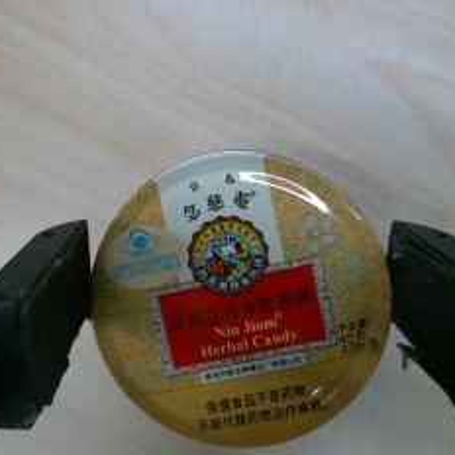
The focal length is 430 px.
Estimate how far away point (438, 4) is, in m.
0.112
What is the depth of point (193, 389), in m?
0.085
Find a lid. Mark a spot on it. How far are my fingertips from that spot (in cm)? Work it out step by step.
Where the fingertips would meet: at (233, 244), depth ≈ 11.2 cm
Lid: at (242, 285), depth ≈ 8.2 cm
Ahead = object depth - fingertip depth = 8.2 - 11.2 = -3.0 cm
Right of the fingertips ≈ -0.1 cm
Down from the fingertips ≈ 0.6 cm
Total distance = √(ahead² + right² + down²) = √((-3.0)² + (-0.1)² + 0.6²) = 3.1 cm
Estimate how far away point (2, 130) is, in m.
0.123
